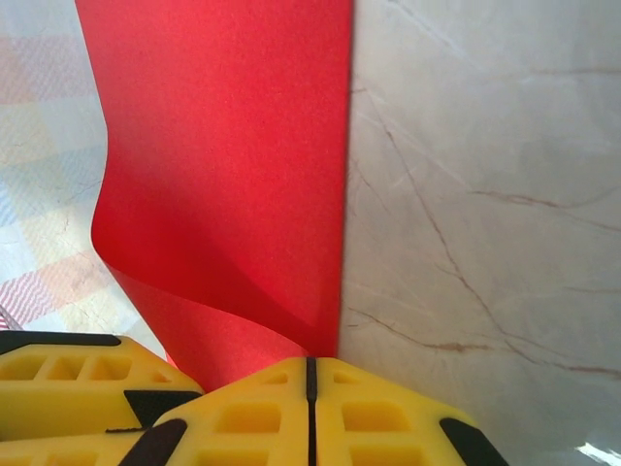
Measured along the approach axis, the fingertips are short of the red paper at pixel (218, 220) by 26 mm.
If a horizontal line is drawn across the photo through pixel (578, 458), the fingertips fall above it.
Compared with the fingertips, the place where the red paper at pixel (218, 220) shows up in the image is higher.
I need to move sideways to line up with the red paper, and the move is 25 mm left.
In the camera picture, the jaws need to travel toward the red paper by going up.
